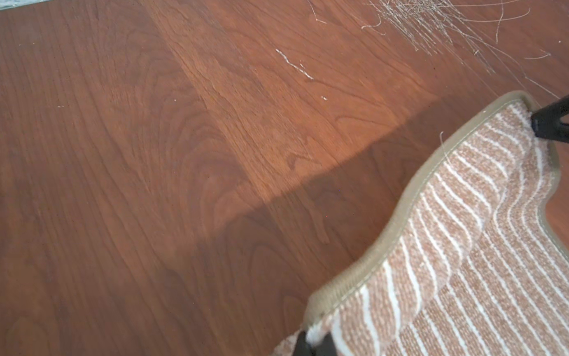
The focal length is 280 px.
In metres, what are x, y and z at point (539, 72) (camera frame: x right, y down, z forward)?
(0.289, -0.112, 0.278)

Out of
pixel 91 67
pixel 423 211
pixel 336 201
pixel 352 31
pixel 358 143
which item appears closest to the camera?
pixel 423 211

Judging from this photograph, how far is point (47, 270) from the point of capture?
0.625 ft

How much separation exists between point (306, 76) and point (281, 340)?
0.689ft

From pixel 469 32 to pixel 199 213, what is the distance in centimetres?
35.1

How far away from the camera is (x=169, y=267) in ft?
0.624

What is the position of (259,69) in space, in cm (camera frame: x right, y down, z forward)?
(-2.3, -9.8, 27.0)

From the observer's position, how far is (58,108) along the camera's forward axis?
24.6 centimetres

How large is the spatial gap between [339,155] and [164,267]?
14.8 cm

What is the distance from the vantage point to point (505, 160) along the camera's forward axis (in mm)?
175

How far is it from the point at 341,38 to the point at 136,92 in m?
0.204

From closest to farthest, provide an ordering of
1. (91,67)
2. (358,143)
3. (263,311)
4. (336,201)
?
1. (263,311)
2. (336,201)
3. (358,143)
4. (91,67)

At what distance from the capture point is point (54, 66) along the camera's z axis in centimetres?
26.7

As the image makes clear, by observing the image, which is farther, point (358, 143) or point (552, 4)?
point (552, 4)

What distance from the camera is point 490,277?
0.172 meters

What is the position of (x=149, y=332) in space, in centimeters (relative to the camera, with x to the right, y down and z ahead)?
(-7.8, 8.5, 17.4)

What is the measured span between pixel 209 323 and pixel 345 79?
223mm

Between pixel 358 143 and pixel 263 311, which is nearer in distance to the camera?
pixel 263 311

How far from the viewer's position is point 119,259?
0.633 ft

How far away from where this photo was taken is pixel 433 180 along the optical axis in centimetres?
15.8

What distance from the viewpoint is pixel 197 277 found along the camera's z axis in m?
0.188

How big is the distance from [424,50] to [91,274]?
0.348 m
